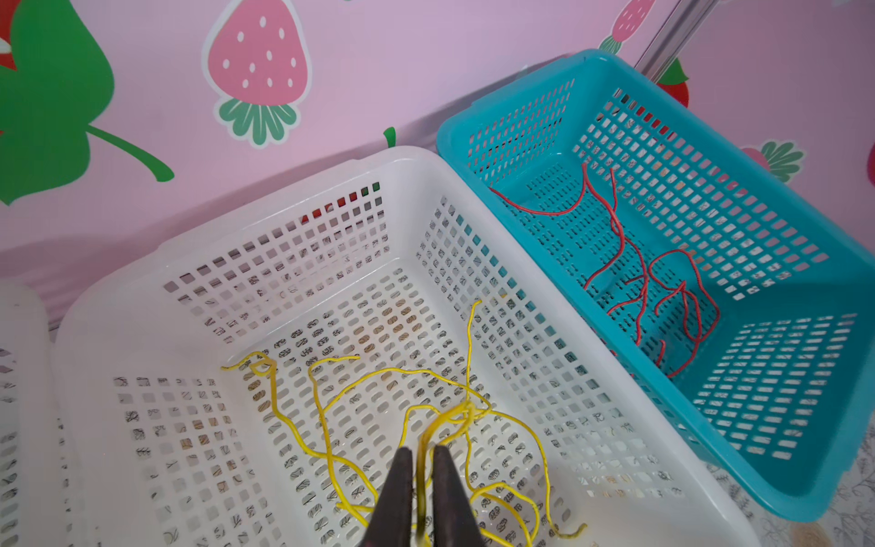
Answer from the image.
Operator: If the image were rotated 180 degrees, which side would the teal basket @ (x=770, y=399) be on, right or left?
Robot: Left
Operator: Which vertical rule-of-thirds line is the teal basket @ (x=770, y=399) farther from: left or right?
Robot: Left
